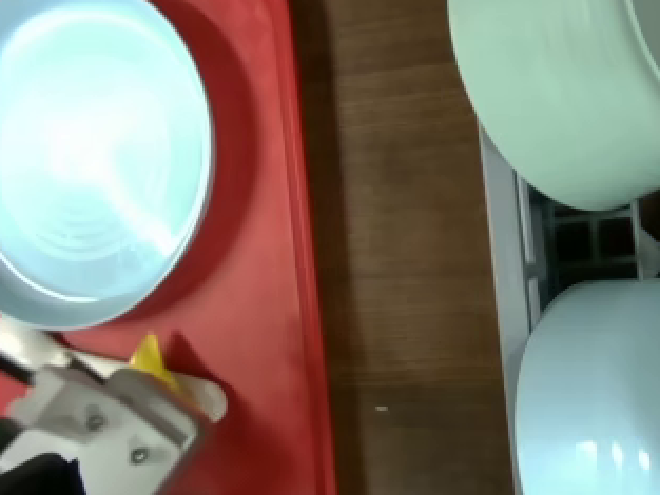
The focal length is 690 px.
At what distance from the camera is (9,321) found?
1.297 ft

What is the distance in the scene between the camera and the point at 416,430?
1.054ft

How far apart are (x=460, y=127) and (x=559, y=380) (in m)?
0.156

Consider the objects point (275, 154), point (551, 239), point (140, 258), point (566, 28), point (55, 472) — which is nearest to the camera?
point (55, 472)

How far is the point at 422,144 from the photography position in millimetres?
318

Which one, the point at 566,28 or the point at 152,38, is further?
the point at 152,38

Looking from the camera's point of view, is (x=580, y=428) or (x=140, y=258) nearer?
(x=580, y=428)

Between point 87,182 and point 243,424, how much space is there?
15.5 centimetres

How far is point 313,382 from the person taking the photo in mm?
335

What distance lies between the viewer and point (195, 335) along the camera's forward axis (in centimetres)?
36.3

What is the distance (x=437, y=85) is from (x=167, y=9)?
15.2 centimetres

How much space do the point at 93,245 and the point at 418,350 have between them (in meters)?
0.186

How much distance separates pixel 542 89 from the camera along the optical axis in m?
0.182

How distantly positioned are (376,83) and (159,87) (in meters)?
0.116

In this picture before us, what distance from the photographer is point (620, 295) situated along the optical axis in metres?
0.201

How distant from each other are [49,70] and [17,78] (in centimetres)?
2.2

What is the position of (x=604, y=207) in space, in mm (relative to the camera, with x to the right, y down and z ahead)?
(92, -13, 220)

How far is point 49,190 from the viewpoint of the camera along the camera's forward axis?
1.289 ft

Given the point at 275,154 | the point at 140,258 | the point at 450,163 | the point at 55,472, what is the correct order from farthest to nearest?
the point at 140,258, the point at 275,154, the point at 450,163, the point at 55,472

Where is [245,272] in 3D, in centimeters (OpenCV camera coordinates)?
(-4.1, 1.3, 35.1)

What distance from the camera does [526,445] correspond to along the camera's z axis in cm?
18.7

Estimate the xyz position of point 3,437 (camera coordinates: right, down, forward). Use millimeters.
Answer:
(-126, 74, 279)
